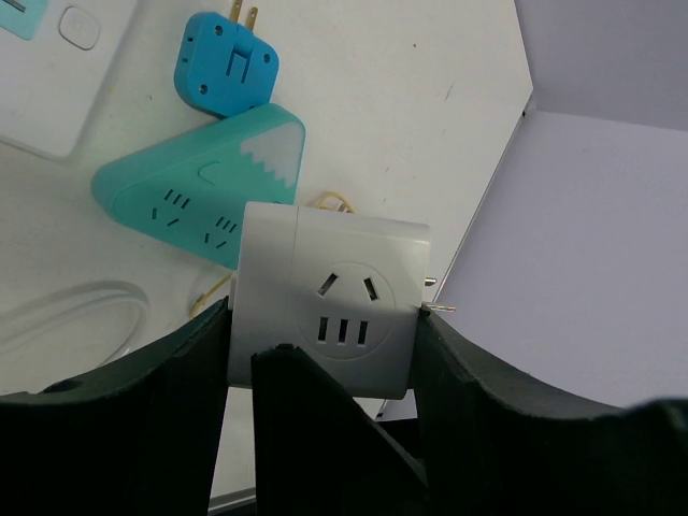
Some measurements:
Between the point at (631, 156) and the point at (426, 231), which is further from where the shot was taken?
My answer is the point at (631, 156).
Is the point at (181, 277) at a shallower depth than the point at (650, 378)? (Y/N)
Y.
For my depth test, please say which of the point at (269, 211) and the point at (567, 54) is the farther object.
Probably the point at (567, 54).
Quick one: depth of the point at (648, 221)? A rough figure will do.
Roughly 64 cm from the viewpoint.
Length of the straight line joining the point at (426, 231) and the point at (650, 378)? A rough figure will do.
That's roughly 64 cm.
